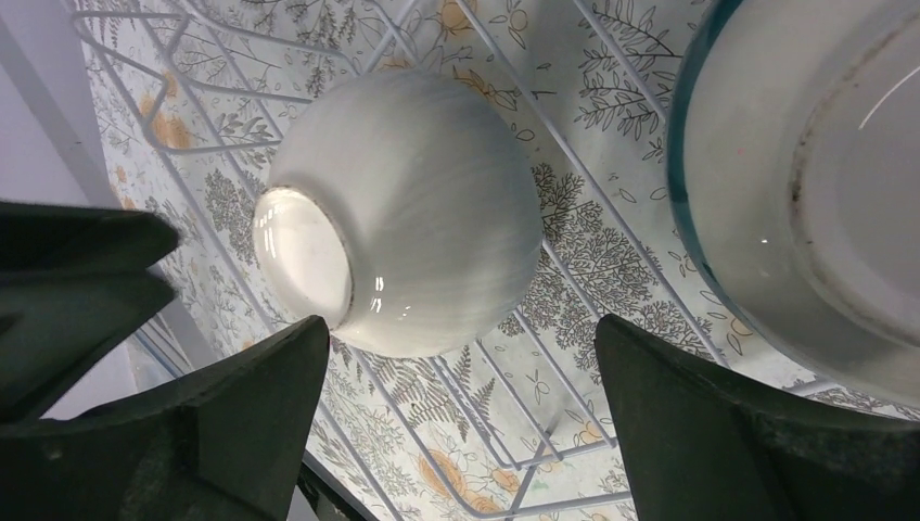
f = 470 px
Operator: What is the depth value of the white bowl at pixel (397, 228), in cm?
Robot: Roughly 14.5 cm
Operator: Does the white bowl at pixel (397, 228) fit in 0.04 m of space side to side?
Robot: No
